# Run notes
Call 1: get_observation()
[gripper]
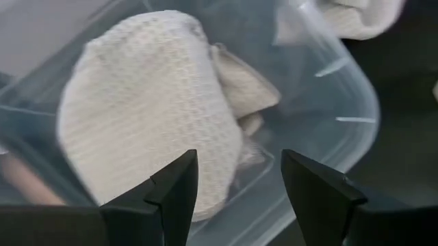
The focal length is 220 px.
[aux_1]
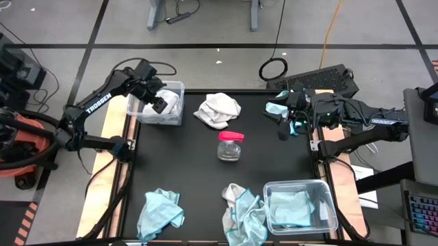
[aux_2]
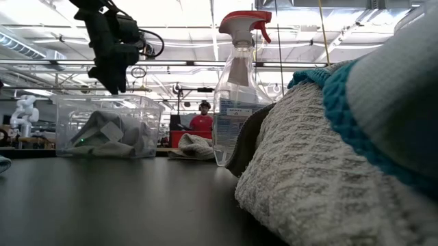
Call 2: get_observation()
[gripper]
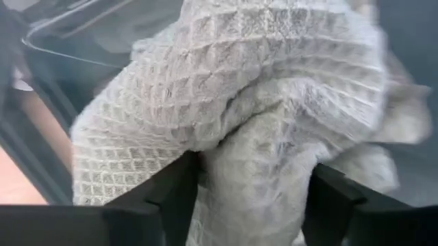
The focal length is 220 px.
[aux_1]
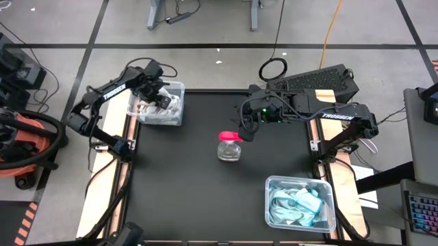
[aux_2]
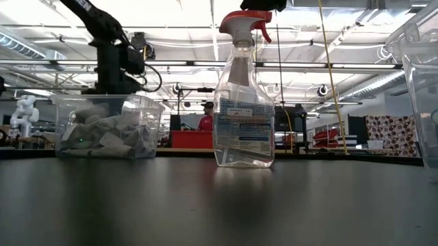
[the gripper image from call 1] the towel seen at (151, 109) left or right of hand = left
